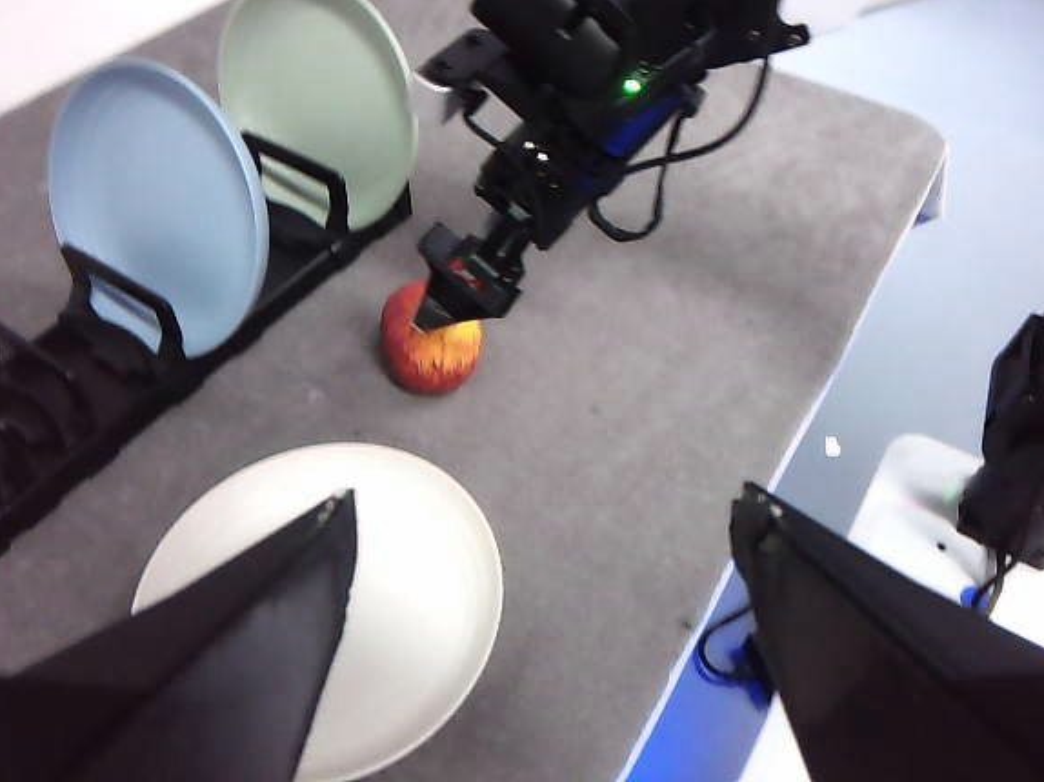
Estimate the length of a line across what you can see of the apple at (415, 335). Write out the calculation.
Physical size ≈ 7.3 cm
Edge pixels: (383, 311), (469, 375)
Size in the image = √((469 - 383)² + (375 - 311)²) = 107 px
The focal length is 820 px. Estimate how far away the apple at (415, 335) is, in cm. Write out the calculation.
Distance = focal length · physical size / size in the image = 820 · 7.3 / 107 = 55.9 cm
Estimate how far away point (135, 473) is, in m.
0.539
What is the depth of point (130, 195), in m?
0.586
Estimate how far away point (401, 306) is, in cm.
56.3
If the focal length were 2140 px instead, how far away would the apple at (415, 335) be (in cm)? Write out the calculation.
Distance = focal length · physical size / size in the image = 2140 · 7.3 / 107 = 146.0 cm
